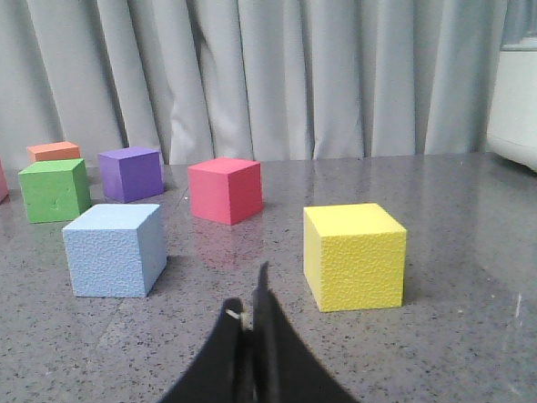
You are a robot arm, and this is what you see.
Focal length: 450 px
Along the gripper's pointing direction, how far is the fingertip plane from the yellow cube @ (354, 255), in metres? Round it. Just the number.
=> 0.18
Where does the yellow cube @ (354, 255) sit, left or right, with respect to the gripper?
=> right
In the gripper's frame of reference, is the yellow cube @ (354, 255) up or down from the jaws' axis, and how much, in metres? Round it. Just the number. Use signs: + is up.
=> -0.07
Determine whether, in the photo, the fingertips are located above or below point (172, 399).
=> above
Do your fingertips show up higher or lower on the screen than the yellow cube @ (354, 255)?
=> lower
